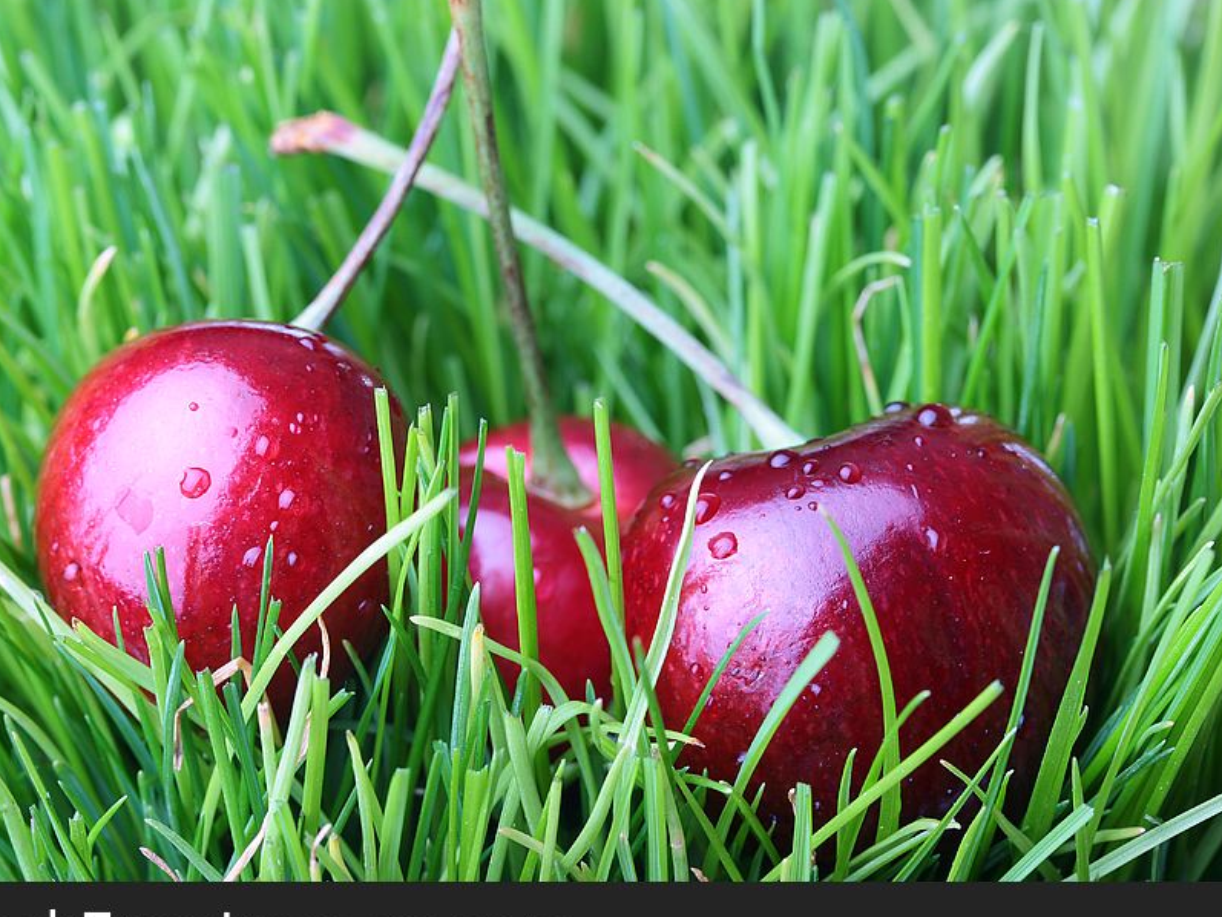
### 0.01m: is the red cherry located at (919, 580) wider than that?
yep

